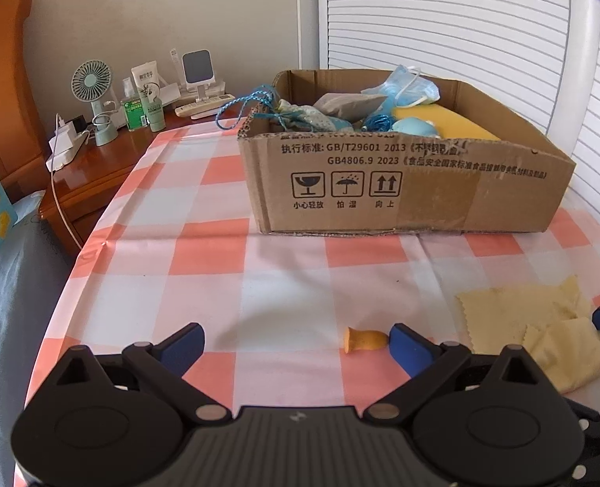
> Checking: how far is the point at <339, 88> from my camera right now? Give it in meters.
Looks like 0.35 m.
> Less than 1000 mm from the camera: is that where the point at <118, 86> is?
yes
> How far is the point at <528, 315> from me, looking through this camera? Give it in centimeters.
Looks like 15 cm.
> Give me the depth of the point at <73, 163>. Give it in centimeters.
It's about 50 cm away.
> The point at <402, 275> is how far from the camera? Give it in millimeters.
Looks like 182 mm.
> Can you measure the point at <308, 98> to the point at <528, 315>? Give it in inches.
Estimated: 14 in.
